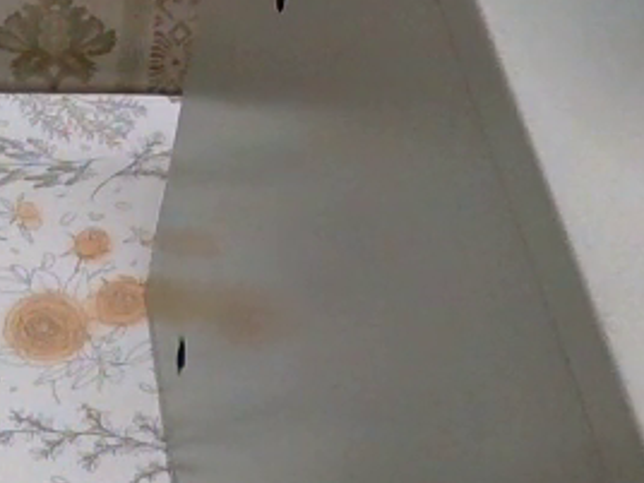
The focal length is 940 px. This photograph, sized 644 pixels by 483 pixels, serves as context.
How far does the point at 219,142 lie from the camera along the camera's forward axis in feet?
1.061

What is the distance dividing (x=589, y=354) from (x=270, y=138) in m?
0.156

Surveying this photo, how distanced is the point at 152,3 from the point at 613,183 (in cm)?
45.8

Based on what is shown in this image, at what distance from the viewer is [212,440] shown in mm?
354

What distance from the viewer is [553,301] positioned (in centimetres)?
12.9

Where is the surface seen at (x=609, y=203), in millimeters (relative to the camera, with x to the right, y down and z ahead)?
(41, -5, 132)

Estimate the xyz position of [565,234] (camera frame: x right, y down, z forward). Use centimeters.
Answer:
(3.4, -0.1, 12.7)

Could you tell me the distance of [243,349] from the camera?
0.994 feet

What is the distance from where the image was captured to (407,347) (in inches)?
6.99

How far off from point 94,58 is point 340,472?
0.420 meters

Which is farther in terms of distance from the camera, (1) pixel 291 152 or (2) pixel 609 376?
(1) pixel 291 152

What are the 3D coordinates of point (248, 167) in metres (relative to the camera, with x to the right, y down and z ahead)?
(-0.022, -0.022, 0.288)

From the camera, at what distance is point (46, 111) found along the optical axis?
557mm

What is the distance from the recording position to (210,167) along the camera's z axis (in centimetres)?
34.2

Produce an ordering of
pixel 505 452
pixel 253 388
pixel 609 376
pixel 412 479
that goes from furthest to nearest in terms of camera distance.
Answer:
pixel 253 388
pixel 412 479
pixel 505 452
pixel 609 376

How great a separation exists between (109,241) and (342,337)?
33.0 centimetres

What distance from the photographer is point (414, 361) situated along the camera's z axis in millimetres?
174

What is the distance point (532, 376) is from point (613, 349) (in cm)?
1.9

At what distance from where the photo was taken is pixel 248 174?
0.289 metres

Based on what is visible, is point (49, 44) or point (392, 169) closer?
point (392, 169)

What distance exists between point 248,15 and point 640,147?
0.544 feet

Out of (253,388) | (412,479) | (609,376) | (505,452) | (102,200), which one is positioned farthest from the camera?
(102,200)

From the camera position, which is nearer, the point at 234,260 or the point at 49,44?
the point at 234,260
